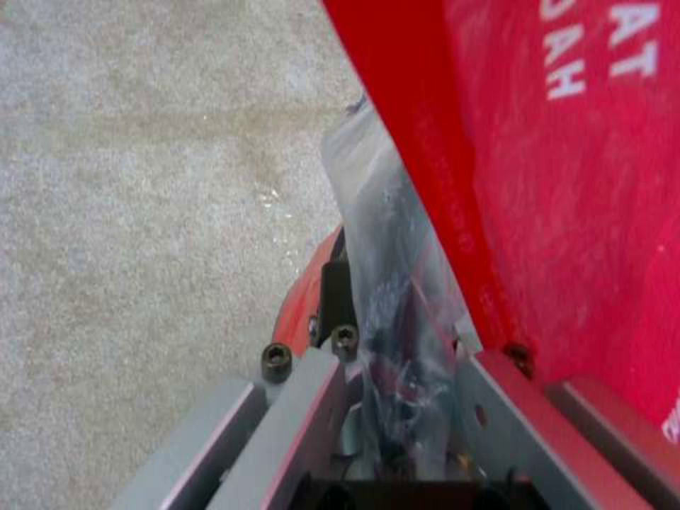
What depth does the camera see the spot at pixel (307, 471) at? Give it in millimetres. 71
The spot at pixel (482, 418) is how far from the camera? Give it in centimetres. 8.6
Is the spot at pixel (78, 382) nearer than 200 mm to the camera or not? No
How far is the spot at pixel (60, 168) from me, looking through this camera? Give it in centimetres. 40.9
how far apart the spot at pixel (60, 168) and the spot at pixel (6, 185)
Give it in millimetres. 50
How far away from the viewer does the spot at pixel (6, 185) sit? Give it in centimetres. 38.0
